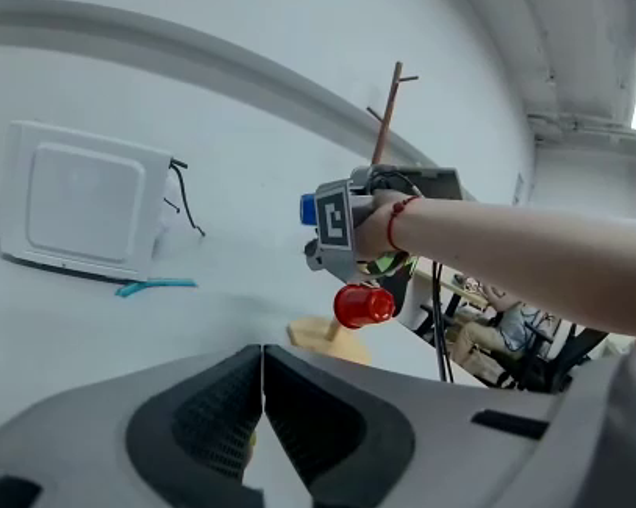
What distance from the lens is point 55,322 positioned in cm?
18.8

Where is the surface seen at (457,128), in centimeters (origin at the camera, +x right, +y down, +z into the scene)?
(106.1, -87.3, 155.3)

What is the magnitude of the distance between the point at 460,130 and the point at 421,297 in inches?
57.51

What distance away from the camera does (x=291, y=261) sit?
0.92m

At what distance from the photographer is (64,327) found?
7.62 inches

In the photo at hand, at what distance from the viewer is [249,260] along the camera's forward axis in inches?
29.51

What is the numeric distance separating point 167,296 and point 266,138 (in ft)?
2.76

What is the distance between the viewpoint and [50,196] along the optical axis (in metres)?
0.21

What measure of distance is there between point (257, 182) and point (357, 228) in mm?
895

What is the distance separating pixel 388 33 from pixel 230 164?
1.12 meters

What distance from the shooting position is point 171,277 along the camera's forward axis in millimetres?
444

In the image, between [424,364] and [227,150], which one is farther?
[227,150]

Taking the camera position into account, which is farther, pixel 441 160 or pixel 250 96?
pixel 441 160

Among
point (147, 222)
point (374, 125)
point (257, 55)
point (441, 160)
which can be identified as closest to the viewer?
point (147, 222)

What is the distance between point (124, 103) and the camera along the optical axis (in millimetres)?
584

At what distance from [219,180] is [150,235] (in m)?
0.65

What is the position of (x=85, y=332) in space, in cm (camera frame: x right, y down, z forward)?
(-29.5, 11.4, 21.0)

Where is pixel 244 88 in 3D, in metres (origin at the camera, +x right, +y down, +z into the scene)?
(-0.283, -0.711, 0.830)

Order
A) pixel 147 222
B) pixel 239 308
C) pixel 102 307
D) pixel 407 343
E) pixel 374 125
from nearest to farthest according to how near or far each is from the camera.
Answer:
pixel 102 307
pixel 147 222
pixel 239 308
pixel 407 343
pixel 374 125

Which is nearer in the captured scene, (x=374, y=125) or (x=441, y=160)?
(x=374, y=125)

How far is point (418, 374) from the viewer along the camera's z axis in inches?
17.62

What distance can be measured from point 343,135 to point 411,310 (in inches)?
67.34

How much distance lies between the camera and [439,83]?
51.93 inches
